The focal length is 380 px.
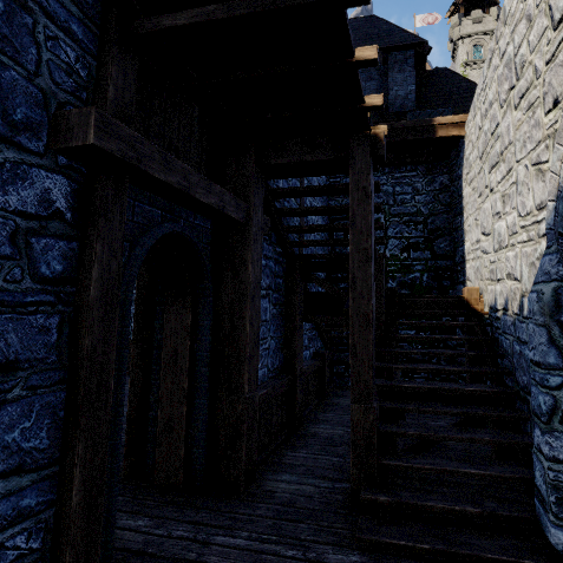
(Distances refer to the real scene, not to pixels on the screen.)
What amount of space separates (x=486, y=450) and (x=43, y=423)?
545 centimetres

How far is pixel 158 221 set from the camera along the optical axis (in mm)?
3709

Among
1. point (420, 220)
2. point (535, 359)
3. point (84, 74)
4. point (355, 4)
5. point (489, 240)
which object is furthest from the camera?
point (420, 220)

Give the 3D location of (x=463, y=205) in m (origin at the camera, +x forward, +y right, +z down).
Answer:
(8.27, 4.25, -1.77)

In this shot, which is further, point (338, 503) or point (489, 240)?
point (489, 240)

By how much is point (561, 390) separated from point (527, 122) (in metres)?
2.76

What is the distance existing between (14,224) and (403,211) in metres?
8.81

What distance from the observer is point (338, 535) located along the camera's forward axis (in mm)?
3502

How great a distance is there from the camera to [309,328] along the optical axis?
8.28 meters

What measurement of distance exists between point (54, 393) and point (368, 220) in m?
3.14

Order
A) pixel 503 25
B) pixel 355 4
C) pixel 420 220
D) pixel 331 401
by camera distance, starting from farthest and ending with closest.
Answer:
pixel 420 220 → pixel 331 401 → pixel 503 25 → pixel 355 4

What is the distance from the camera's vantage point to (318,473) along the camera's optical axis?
476 cm

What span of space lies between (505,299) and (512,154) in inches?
75.2

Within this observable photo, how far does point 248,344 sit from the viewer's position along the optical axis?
4464 millimetres

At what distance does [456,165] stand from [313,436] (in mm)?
7031

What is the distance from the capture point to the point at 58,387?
2601 mm

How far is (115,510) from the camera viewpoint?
3130 millimetres

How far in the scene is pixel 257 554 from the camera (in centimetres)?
330

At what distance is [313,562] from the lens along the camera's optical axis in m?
3.16

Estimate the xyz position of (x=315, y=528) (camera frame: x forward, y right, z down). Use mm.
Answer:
(3628, 345, 2249)

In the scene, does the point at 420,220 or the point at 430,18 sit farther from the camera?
the point at 430,18

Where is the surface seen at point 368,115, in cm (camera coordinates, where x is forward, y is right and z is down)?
(415, 103, -193)

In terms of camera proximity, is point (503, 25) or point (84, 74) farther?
point (503, 25)
